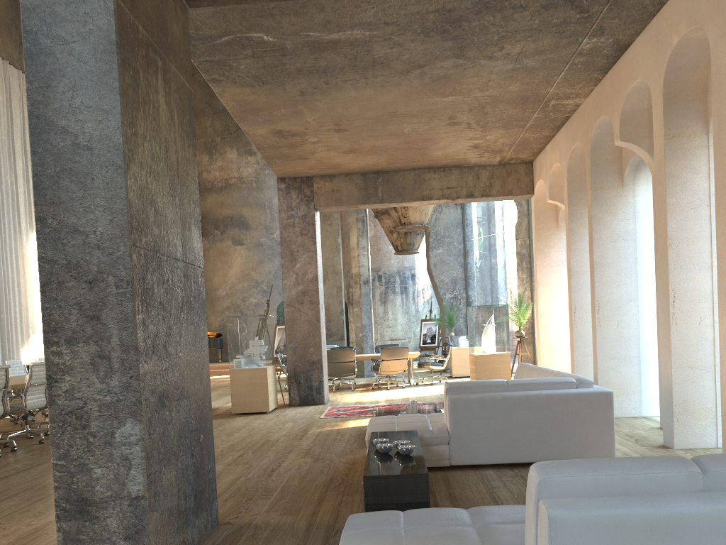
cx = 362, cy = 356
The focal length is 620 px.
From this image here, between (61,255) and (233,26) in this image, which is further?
(233,26)

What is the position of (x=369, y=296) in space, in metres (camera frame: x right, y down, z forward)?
(0.16, -1.60, 16.72)

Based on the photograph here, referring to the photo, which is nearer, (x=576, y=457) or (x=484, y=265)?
(x=576, y=457)

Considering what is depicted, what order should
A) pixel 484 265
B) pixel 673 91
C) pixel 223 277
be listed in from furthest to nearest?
1. pixel 484 265
2. pixel 223 277
3. pixel 673 91

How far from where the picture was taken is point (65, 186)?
286 cm

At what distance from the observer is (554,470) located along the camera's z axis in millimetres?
2000

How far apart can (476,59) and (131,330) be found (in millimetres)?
4919

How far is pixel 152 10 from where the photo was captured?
3.27 m

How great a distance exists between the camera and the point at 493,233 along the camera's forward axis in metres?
27.6

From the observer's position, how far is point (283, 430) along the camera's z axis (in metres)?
7.91

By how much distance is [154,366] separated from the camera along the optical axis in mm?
3059

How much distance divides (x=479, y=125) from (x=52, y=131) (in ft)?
21.3

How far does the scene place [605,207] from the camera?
7.48 meters

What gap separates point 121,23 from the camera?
2.87 m

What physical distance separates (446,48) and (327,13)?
133cm

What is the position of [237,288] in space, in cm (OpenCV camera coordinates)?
(-484, -264, 2408)

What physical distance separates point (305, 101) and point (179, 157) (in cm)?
396

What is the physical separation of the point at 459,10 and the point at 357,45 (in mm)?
1023

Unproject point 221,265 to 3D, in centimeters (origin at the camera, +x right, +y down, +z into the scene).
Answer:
(-548, -355, 2413)

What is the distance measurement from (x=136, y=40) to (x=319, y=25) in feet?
9.20

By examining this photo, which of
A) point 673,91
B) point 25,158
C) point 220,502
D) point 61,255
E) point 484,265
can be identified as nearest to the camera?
point 61,255

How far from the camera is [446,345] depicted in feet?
44.6

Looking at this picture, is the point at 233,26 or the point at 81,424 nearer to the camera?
the point at 81,424
